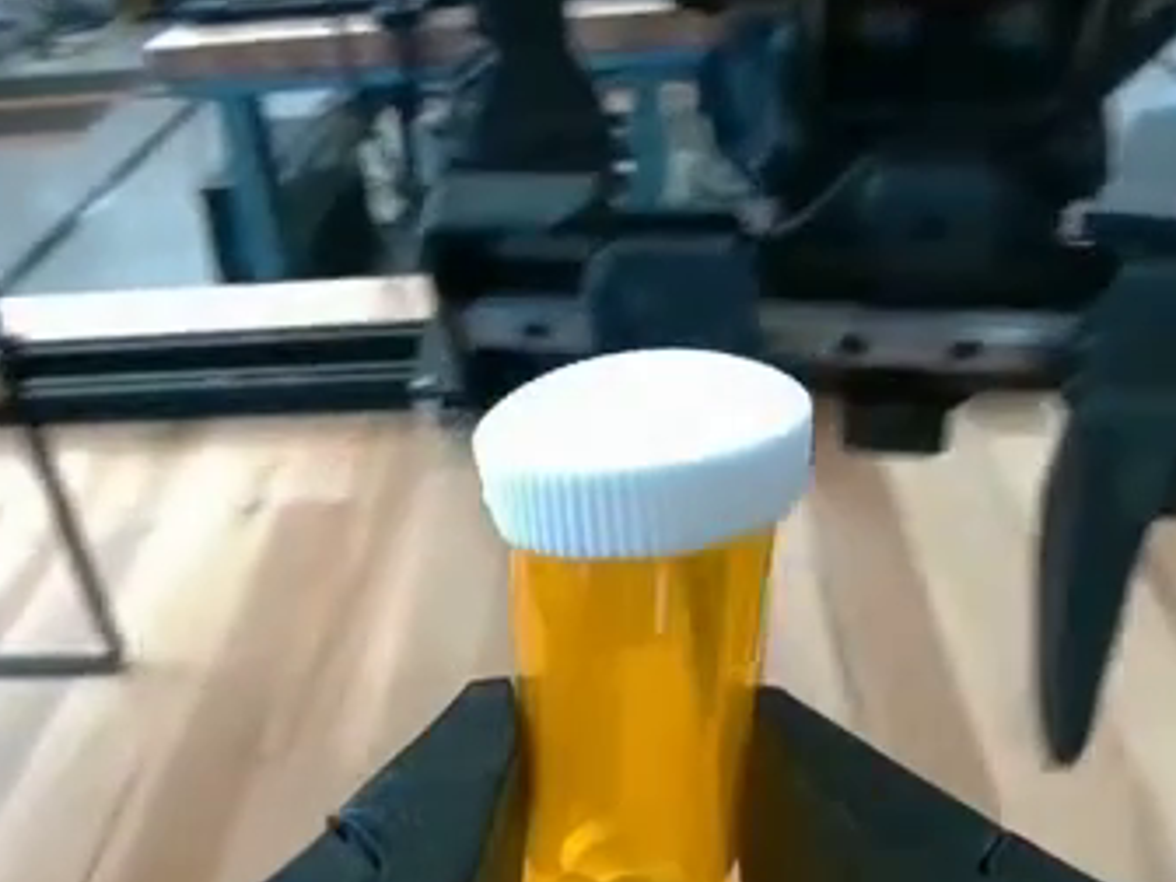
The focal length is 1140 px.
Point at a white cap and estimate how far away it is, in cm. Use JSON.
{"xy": [642, 456], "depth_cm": 8.4}
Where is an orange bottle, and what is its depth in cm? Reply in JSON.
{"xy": [638, 747], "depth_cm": 9.4}
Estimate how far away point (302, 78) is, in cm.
152.7
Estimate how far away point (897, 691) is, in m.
0.424
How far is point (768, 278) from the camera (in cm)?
19.7
